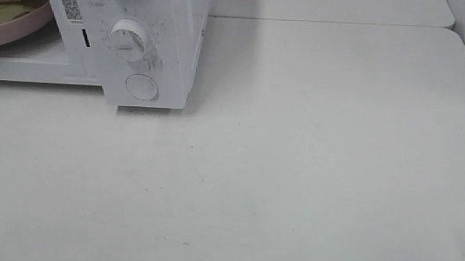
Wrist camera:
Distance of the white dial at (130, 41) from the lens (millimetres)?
432 millimetres.
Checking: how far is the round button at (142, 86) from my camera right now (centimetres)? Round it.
49 centimetres.
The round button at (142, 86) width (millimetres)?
35 millimetres.
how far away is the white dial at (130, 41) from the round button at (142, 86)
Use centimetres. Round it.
7 centimetres.
